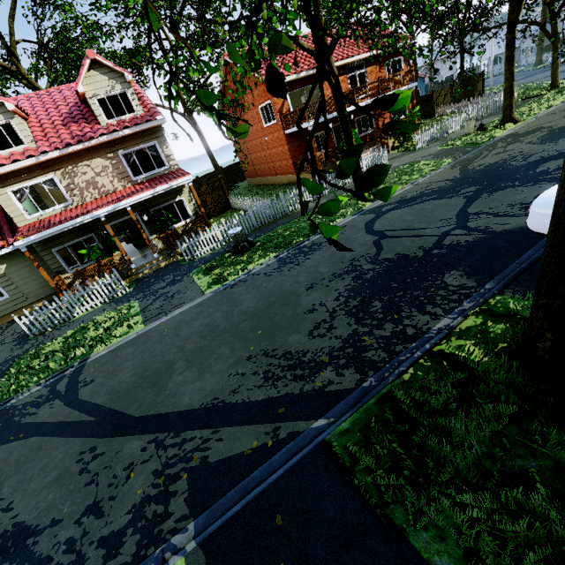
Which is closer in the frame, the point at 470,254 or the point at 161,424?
the point at 161,424

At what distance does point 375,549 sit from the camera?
9.94ft

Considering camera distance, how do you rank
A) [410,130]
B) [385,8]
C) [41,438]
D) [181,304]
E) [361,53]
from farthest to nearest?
1. [361,53]
2. [181,304]
3. [385,8]
4. [41,438]
5. [410,130]

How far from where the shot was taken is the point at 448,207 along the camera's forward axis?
10086 mm

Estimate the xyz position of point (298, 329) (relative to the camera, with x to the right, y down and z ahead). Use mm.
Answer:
(393, 1136, 6797)

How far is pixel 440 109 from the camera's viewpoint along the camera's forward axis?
91.7 ft

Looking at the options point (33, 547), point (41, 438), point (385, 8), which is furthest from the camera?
point (385, 8)

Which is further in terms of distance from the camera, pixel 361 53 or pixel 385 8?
pixel 361 53

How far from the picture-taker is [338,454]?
4062 millimetres

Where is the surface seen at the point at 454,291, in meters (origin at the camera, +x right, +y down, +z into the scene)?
(3.79, 0.20, 6.23)

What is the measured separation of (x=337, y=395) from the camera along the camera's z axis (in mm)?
4918

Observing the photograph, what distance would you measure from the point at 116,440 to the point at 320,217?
37.0 feet

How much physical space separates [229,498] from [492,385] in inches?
162

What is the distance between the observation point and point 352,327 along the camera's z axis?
20.6 ft

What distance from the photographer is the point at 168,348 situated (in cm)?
795

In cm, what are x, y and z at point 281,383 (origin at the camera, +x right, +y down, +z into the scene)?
(-3, 198, 554)

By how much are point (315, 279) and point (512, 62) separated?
18.8 m

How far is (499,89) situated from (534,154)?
31.8 m

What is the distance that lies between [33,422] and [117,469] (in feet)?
12.3

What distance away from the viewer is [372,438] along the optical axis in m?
4.00

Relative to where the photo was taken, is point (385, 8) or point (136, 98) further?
point (136, 98)

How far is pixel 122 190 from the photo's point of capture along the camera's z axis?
14.5 m

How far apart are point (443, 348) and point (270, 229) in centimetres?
1046
